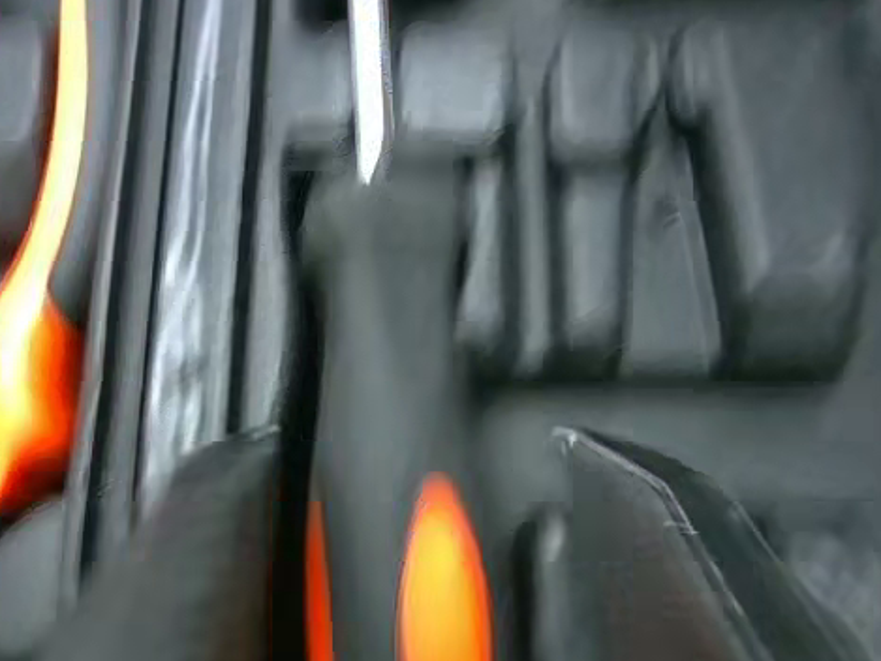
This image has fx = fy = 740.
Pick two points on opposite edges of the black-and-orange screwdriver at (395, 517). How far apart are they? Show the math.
Physical span ≈ 2.0 cm
Endpoints: (310, 520), (485, 514)
Span in pixels = √((485 − 310)² + (520 − 514)²) = 175 px
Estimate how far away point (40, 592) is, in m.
0.095
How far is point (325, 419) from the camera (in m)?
0.086
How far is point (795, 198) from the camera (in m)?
0.100
